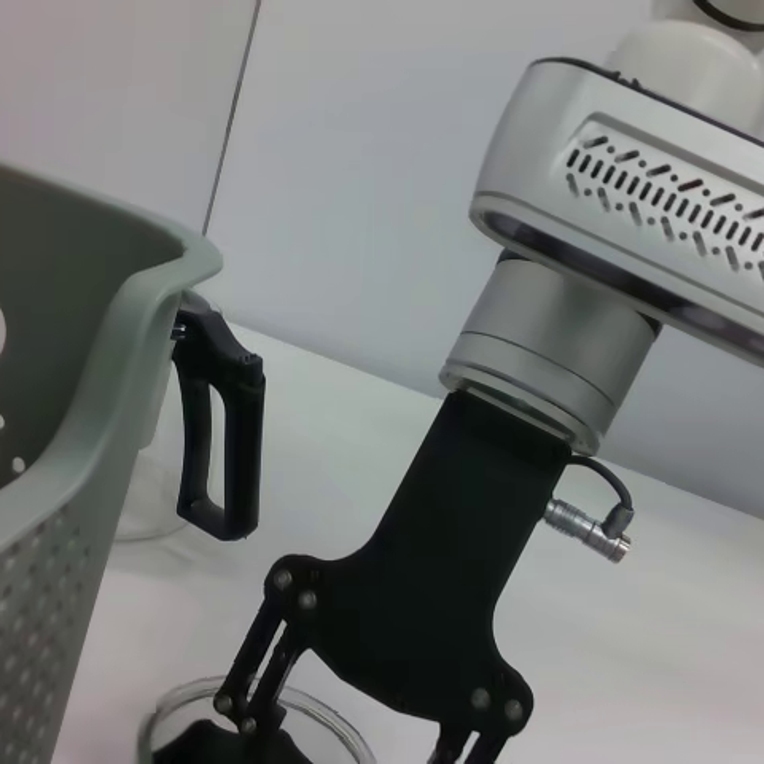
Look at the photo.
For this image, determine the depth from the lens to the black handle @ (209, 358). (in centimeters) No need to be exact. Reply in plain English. The z-distance from the camera to the black handle @ (209, 358) is 44 centimeters.
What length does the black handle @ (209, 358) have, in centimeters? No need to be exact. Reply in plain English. Judging from the image, the black handle @ (209, 358) is about 11 centimeters long.
